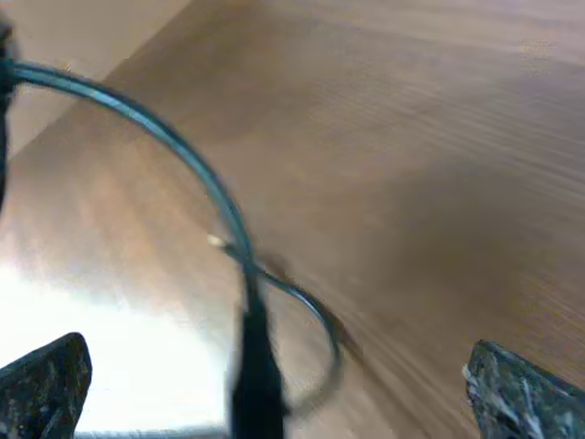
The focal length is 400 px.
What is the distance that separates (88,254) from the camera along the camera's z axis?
42.6 centimetres

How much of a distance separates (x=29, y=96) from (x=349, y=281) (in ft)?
2.34

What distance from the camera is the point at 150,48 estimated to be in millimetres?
746

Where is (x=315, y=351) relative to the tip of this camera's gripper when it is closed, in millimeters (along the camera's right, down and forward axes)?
(17, 48, 153)

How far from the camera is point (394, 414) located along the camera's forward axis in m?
0.21

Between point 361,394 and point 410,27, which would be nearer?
point 361,394

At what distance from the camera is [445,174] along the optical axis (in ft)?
0.93

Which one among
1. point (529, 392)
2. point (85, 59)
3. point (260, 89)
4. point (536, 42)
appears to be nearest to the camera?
point (529, 392)

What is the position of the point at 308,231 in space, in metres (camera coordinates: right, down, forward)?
(0.013, 0.009, 0.307)

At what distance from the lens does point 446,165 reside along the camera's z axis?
0.29 meters

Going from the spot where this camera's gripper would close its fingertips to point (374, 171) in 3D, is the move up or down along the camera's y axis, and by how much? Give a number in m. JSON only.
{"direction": "up", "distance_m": 0.072}

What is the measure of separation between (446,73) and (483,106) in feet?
0.19

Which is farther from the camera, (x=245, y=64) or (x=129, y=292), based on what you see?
(x=245, y=64)

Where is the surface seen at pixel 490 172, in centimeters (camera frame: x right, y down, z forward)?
(13.3, -3.2, 26.7)

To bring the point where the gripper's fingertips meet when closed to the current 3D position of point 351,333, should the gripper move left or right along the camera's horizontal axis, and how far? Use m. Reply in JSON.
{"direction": "right", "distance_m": 0.039}

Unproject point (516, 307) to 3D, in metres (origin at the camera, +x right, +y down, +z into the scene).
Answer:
(0.119, 0.047, 0.213)

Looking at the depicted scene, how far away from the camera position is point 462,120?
30.4cm

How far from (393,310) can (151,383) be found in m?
0.18

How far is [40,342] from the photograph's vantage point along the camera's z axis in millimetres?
374

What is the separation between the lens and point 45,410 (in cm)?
7.6

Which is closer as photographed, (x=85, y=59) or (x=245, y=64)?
(x=245, y=64)

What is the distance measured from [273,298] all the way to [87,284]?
22.3 centimetres

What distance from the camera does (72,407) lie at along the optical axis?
84 millimetres

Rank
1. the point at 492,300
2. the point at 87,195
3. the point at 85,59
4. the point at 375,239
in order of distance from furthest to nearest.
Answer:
the point at 85,59 > the point at 87,195 > the point at 375,239 > the point at 492,300

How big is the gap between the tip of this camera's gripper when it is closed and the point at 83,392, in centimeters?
4.6

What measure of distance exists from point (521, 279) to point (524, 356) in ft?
0.14

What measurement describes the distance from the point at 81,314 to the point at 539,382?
0.39m
